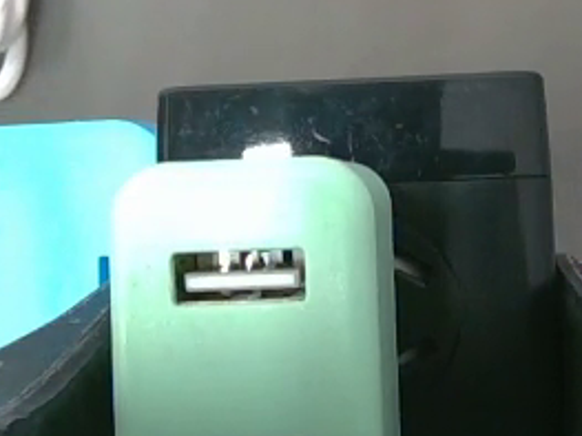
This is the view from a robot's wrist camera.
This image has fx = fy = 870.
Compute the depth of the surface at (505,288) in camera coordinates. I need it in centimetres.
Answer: Close to 12.3 centimetres.
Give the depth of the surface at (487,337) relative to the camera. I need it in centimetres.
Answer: Depth: 12.3 centimetres.
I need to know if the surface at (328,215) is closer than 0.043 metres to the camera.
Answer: No
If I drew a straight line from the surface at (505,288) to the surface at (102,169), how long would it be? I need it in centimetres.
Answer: I get 8.1 centimetres.
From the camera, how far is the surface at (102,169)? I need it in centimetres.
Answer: 16.6 centimetres or so.
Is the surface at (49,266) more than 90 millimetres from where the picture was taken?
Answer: Yes
